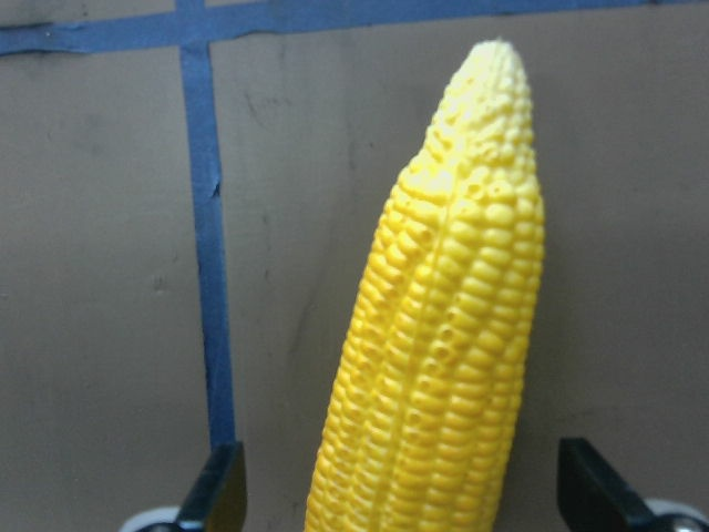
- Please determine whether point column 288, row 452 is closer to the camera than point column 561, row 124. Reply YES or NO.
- NO
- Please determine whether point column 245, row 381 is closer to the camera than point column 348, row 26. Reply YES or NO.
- NO
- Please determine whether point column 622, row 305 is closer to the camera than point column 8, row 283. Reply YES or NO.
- YES
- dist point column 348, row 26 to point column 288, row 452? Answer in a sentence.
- The distance is about 13.9 cm.
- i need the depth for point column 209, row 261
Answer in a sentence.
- It's about 17.1 cm away.
